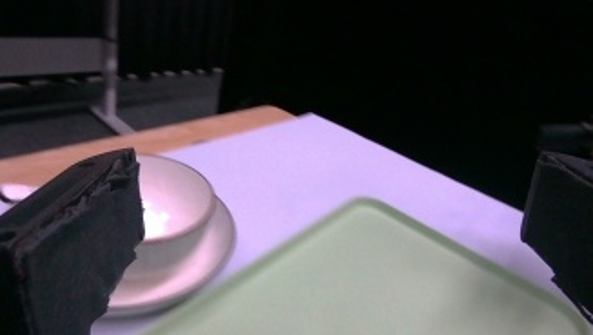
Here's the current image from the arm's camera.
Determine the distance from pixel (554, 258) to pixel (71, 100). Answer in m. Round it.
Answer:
2.3
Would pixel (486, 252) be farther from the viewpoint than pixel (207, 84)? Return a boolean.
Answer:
False
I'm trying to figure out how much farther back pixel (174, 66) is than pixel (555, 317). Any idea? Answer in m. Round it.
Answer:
2.1
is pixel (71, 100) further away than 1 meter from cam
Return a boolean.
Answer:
True
